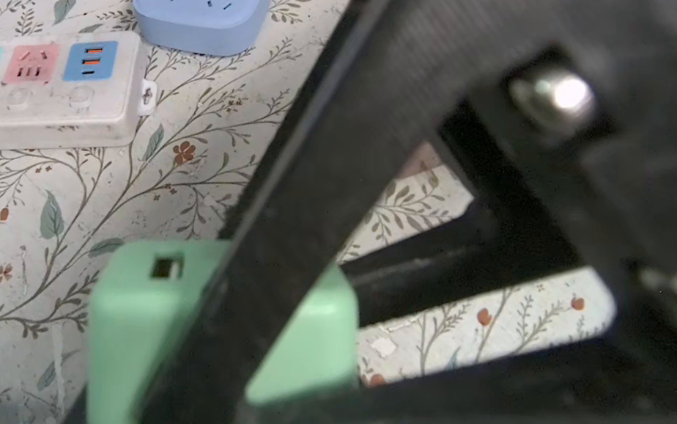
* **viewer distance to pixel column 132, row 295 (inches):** 2.7
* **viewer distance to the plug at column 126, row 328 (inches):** 2.7
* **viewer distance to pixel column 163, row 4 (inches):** 12.9
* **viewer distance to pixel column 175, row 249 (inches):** 3.3
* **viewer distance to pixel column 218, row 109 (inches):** 12.9
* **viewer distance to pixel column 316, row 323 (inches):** 2.9
